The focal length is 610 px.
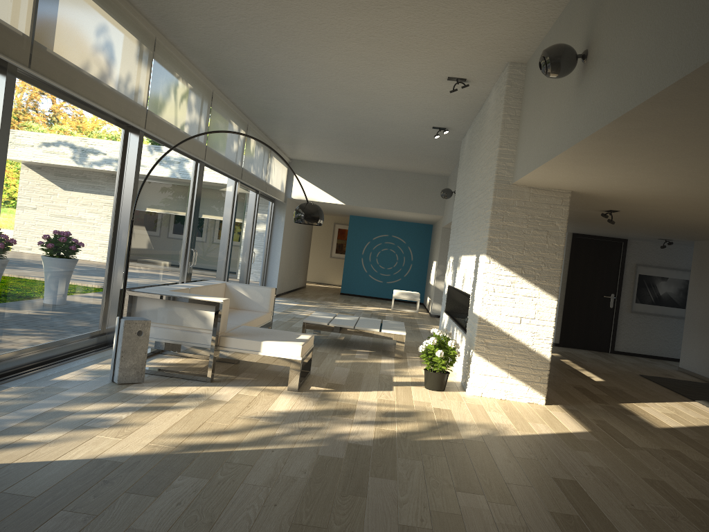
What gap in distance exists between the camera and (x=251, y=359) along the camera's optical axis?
4936mm

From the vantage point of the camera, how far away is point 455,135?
8.98 metres

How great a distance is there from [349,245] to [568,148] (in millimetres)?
13133

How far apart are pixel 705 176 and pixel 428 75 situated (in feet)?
9.76

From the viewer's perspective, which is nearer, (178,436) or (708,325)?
(178,436)

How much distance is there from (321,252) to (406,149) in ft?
34.2

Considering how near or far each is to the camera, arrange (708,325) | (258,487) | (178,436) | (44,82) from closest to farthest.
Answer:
(258,487) < (178,436) < (44,82) < (708,325)

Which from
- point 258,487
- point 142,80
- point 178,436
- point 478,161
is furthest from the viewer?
point 478,161

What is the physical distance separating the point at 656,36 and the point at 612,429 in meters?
3.37

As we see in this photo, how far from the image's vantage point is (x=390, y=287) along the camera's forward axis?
16.8 meters

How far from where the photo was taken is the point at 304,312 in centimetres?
1101

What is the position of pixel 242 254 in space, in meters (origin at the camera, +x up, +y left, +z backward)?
(0.06, 1.99, -10.95)

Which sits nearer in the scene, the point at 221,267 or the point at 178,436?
the point at 178,436

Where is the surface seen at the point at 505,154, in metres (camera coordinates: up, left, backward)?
(0.94, -1.37, -5.57)

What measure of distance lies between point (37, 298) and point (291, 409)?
2.13 m

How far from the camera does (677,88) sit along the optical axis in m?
2.42

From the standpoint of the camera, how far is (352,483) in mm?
3096

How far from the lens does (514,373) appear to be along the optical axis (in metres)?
5.57

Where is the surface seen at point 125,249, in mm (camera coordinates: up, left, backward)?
(80, 2175, -5834)

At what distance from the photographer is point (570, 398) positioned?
6.01 m

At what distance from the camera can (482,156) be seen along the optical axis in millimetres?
6626

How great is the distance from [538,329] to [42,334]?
418cm

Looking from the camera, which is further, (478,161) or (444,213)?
(444,213)
